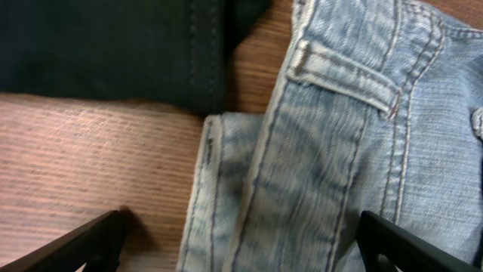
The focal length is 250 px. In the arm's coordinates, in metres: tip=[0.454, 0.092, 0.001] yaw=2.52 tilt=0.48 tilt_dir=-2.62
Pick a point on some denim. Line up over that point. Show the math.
Denim: pixel (361, 143)
Spot straight below the gripper: (239, 223)
Offset right in the picture: about 0.054 m
Offset up in the picture: about 0.031 m
Picture right, in the arm's axes = (cos(yaw), sin(yaw)) = (cos(2.52), sin(2.52)) = (-0.813, 0.582)
Picture up, in the arm's axes = (-sin(yaw), cos(yaw)) = (-0.582, -0.813)
Move = offset right * picture right + offset up * picture up = 0.054 * (-0.813, 0.582) + 0.031 * (-0.582, -0.813) = (-0.062, 0.006) m
Target = tip + move = (0.454, 0.092) + (-0.062, 0.006) = (0.392, 0.098) m
Distance to move = sqrt((-0.062)^2 + 0.006^2) = 0.062 m
Lined up before the move (within 0.02 m)? 0.062 >= 0.02, so no
